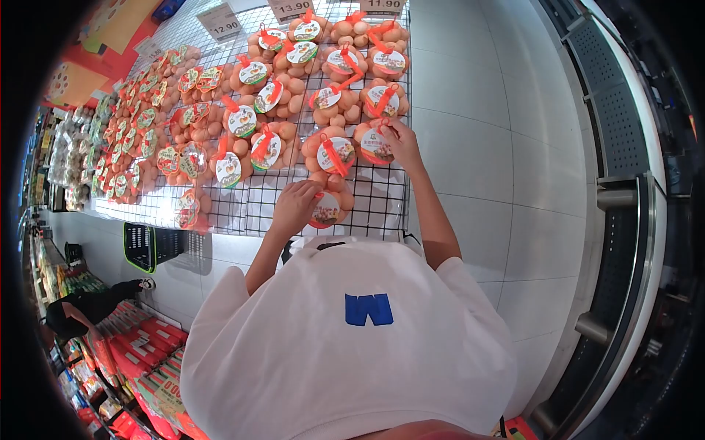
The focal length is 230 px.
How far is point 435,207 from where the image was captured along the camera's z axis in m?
0.432

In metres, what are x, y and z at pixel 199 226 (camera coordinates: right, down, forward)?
(-0.499, 0.006, 0.552)

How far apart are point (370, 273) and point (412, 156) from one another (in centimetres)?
25.3

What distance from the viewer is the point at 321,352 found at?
0.178m

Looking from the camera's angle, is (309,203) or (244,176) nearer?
(309,203)

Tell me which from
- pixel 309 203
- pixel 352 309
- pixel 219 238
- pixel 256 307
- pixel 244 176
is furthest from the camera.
pixel 219 238

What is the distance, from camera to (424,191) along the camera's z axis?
432 millimetres

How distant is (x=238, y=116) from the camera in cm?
47.5

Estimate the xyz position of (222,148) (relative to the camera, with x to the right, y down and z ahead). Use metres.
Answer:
(-0.357, -0.193, 0.465)

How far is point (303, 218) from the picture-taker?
0.451 meters

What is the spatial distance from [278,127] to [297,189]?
187mm

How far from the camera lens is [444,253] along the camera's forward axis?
41.0 cm

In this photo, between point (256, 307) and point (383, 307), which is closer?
point (256, 307)

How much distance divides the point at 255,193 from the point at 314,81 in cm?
36.1

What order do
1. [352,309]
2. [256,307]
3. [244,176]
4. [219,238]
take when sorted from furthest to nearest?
[219,238]
[244,176]
[352,309]
[256,307]

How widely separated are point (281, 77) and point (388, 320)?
600mm

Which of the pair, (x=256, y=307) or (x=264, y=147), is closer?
(x=256, y=307)

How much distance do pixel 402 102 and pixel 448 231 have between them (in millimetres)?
340

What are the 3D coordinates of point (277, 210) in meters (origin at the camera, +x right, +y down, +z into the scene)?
(-0.176, -0.029, 0.440)

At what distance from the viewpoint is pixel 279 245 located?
42.4cm

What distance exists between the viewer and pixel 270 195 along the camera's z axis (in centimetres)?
56.2

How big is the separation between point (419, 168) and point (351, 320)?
1.060 ft

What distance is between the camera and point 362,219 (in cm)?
56.3
